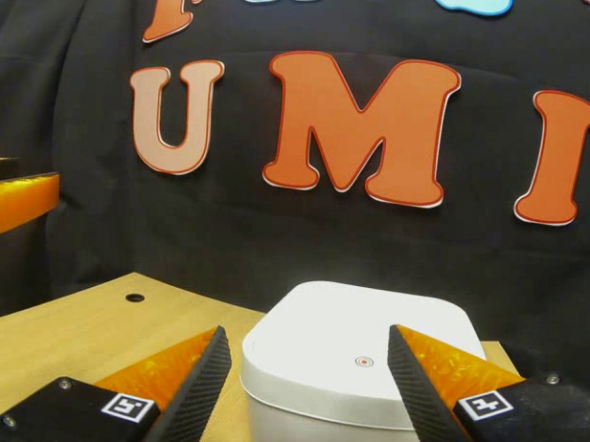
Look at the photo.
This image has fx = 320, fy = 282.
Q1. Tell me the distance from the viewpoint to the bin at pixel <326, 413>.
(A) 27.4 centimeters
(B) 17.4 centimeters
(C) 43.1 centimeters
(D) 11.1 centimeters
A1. B

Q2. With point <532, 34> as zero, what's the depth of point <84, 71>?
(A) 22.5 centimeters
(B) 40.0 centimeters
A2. A

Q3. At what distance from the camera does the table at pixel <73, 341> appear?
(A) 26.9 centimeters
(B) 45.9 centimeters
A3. B

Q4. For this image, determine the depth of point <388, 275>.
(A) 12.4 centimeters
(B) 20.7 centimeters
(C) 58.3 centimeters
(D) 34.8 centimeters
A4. C

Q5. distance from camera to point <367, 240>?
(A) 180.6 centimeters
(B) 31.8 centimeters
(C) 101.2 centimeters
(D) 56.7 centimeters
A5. D

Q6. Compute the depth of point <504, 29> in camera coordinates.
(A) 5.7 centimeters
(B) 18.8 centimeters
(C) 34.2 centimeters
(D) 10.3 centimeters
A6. C

